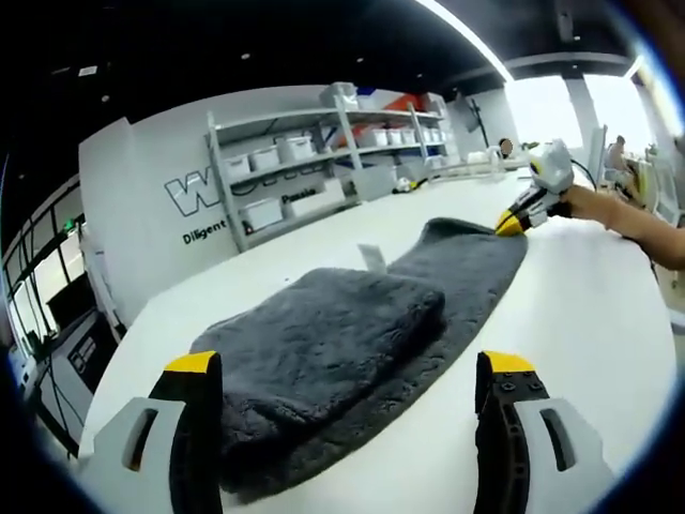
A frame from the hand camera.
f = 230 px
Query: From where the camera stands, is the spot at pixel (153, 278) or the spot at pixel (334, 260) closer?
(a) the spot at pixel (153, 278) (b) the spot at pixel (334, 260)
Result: b
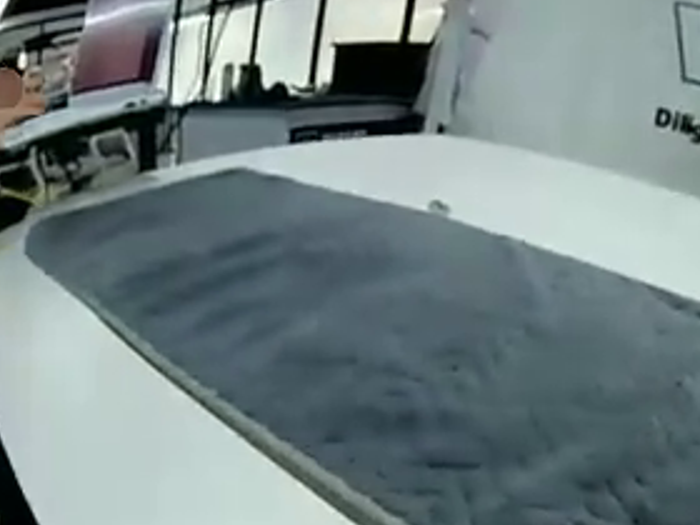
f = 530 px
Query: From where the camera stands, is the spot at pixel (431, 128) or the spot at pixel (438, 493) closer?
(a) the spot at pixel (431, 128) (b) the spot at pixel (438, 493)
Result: b
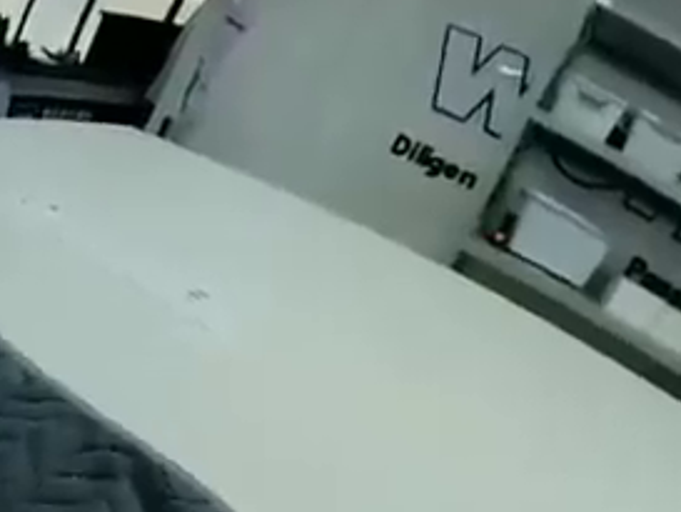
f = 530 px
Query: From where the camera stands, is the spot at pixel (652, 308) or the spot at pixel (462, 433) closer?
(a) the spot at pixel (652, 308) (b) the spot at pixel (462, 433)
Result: b
